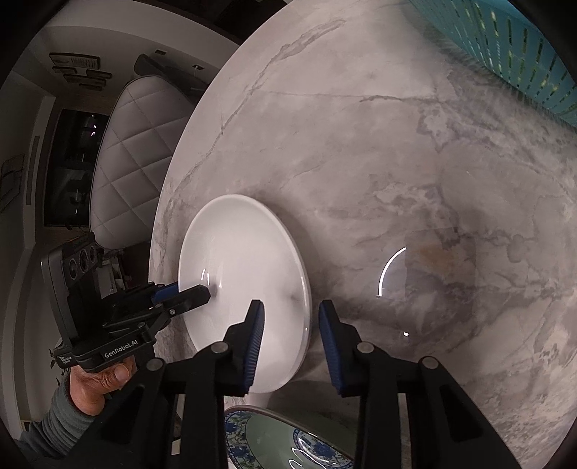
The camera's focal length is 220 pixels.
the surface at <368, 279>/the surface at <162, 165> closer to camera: The surface at <368, 279>
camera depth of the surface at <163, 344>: 13.0 inches
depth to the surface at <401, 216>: 4.3 inches
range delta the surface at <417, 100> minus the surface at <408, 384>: 1.4 inches
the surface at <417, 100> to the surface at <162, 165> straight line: 22.6 inches
